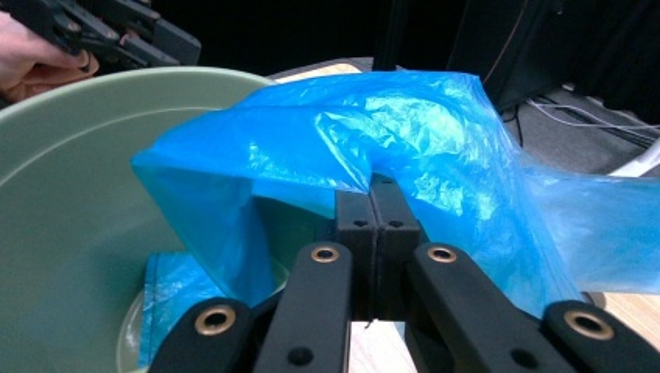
Input: Tell me: pixel 592,89 or pixel 215,16, which is nearer the camera?
Output: pixel 215,16
Input: Tell me the distance between the camera and pixel 98,216.
Output: approximately 26cm
Input: How far is pixel 506,19 from where the picture was taken?
Output: approximately 128cm
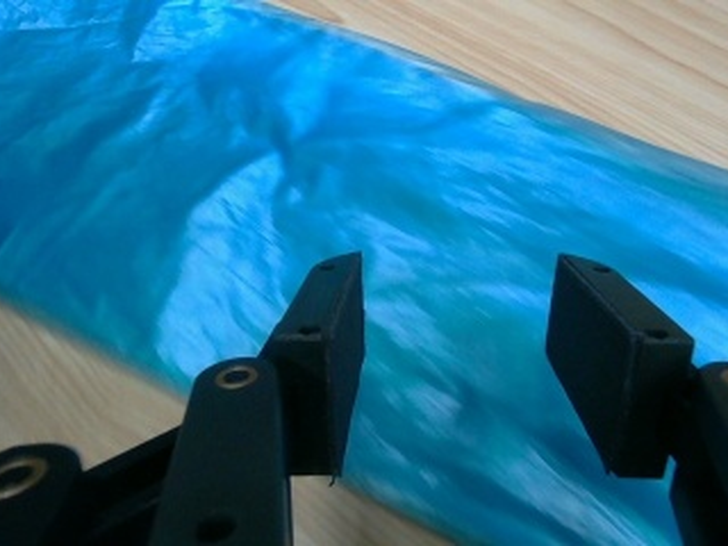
Input: Tell me: pixel 305,192 or pixel 3,92, which is nearer the camera?
Output: pixel 305,192
Input: Tell me the distance between the camera and pixel 692,290.
Output: approximately 13cm
Input: How far is pixel 626,37 from where the picture was taken?
Output: approximately 16cm
